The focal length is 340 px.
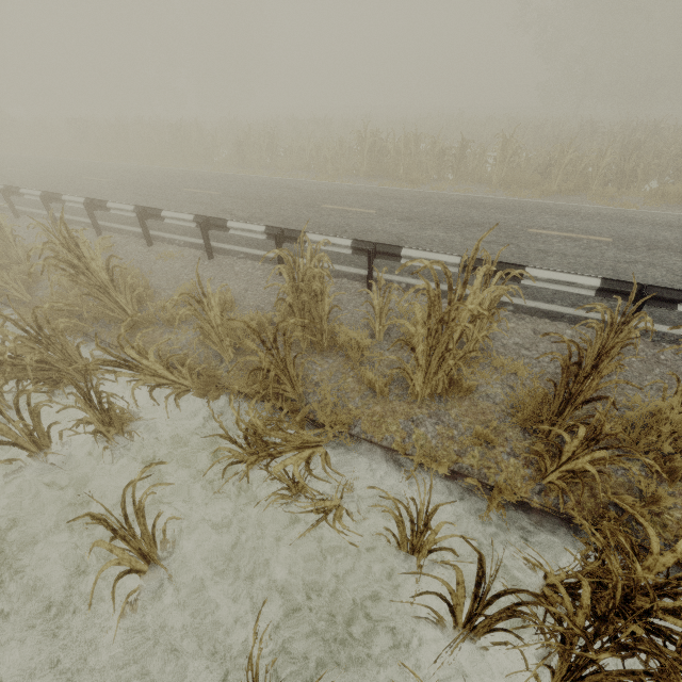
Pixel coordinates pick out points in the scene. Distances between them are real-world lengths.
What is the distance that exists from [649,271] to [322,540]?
771 cm

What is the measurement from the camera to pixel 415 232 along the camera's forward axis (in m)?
8.55

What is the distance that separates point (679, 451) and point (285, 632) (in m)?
4.44

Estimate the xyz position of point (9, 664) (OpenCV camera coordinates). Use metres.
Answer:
(-2.91, 2.83, 2.99)

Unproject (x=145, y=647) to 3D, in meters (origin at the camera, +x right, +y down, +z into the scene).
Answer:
(-1.76, 2.75, 3.07)

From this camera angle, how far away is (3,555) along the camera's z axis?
3695 millimetres

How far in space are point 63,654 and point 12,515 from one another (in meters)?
1.90

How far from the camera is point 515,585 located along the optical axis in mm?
3307

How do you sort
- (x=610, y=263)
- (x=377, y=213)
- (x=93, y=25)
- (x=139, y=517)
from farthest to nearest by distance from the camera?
(x=93, y=25) → (x=377, y=213) → (x=610, y=263) → (x=139, y=517)

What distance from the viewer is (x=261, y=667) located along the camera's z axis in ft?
9.67

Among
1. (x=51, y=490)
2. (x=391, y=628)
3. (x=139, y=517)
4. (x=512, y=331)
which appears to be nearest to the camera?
(x=139, y=517)

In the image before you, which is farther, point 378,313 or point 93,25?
point 93,25

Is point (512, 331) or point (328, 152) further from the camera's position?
point (328, 152)

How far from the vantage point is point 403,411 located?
425 cm

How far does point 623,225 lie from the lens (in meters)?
8.77

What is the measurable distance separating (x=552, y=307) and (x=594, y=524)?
3640mm

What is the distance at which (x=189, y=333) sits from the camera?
5.66 m

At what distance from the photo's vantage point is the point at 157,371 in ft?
13.7

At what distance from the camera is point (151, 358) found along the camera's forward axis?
3.92 m

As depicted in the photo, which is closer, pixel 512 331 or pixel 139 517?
pixel 139 517

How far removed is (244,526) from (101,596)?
4.69 feet

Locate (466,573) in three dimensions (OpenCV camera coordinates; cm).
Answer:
(126, 235, 344)
